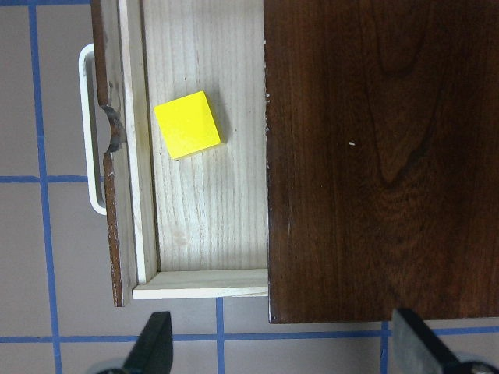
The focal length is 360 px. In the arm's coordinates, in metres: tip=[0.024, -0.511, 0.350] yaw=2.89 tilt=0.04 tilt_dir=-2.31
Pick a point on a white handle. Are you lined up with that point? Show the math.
White handle: pixel (92, 175)
Going straight down, the gripper lands at: (264, 244)
Gap right in the image ≈ -0.218 m
Gap up in the image ≈ 0.054 m
Image right, in the arm's axes = (cos(yaw), sin(yaw)) = (cos(2.89), sin(2.89)) = (-0.969, 0.249)
Image up, in the arm's axes = (-sin(yaw), cos(yaw)) = (-0.249, -0.969)
Move = gap right × image right + gap up × image up = -0.218 × (-0.969, 0.249) + 0.054 × (-0.249, -0.969) = (0.198, -0.107) m
New position = tip + move = (0.024, -0.511) + (0.198, -0.107) = (0.222, -0.618) m
Distance to move = √(0.198² + (-0.107)²) = 0.225 m
Lined up (within 0.02 m)? 0.225 ≥ 0.02, so no
